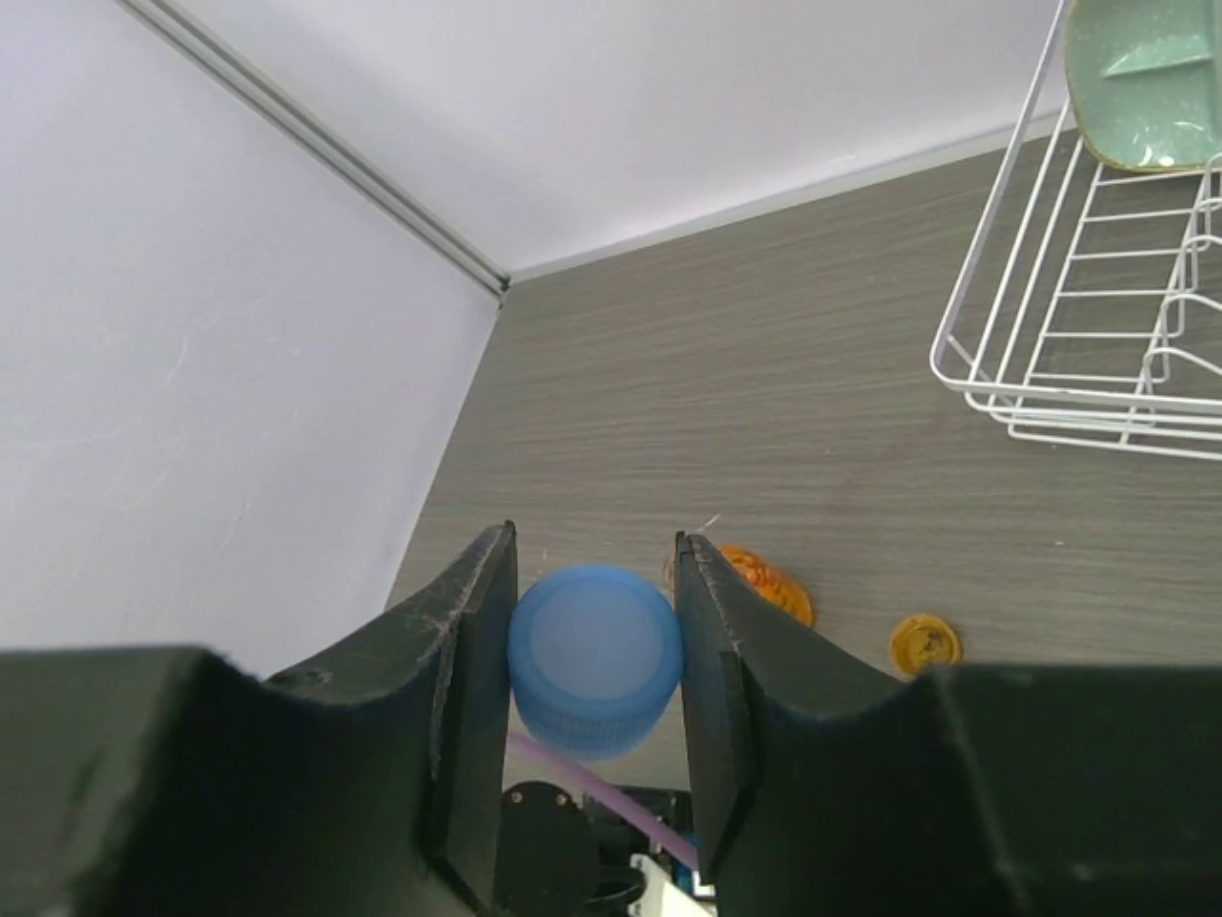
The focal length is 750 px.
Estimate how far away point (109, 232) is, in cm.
73.2
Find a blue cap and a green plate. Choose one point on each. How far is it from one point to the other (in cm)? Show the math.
Blue cap: at (596, 644), depth ≈ 12.7 cm
Green plate: at (1142, 75), depth ≈ 44.5 cm
Offset in the image plane ≈ 41.4 cm
Depth offset = 44.5 − 12.7 = 31.8 cm
Straight-line distance = √(offset in the image plane² + depth offset²) = √(41.4² + 31.8²) = 52.2 cm
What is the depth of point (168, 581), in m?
0.768
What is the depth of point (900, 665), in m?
0.461
